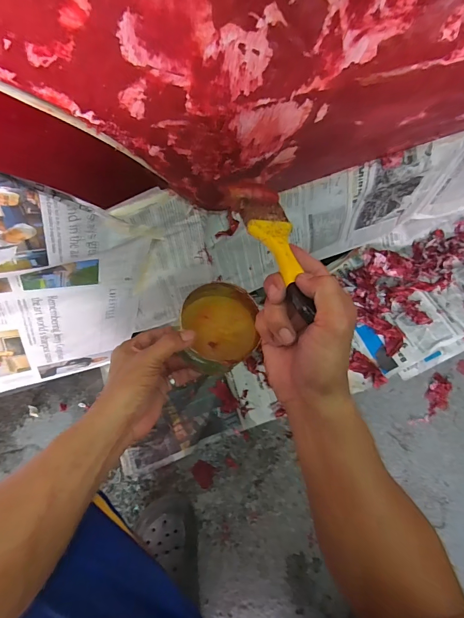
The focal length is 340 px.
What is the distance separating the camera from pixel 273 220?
337 millimetres

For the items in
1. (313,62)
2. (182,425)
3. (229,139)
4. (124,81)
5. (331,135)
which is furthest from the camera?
(182,425)

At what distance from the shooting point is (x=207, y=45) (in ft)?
0.802

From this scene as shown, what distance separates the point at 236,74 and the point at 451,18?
21.1 cm

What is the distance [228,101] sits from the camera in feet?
0.938

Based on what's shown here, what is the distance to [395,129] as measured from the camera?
16.83 inches

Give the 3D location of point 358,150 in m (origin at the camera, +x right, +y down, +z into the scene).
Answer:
(0.170, -0.212, 0.460)

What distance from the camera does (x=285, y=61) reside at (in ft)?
0.911

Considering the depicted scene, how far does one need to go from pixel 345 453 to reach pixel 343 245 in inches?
18.79

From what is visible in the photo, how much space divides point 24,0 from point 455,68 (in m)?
0.390

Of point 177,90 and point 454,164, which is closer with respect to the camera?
point 177,90

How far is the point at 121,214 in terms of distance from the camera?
1.174ft

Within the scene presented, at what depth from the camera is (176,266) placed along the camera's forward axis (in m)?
0.491

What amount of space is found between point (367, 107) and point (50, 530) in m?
0.496

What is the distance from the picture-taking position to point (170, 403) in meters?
0.731

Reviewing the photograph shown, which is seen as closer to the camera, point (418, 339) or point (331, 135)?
point (331, 135)

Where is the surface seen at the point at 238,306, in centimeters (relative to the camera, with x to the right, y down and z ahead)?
(0.8, -0.4, 42.5)

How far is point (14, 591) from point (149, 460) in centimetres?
44.1

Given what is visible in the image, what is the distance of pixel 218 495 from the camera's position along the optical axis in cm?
65.5

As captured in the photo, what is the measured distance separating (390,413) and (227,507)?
372mm

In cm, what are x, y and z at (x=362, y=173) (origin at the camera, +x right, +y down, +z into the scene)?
(19.8, -20.7, 52.1)

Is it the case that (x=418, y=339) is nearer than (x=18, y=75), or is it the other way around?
(x=18, y=75)

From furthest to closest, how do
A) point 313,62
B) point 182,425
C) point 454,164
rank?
1. point 182,425
2. point 454,164
3. point 313,62
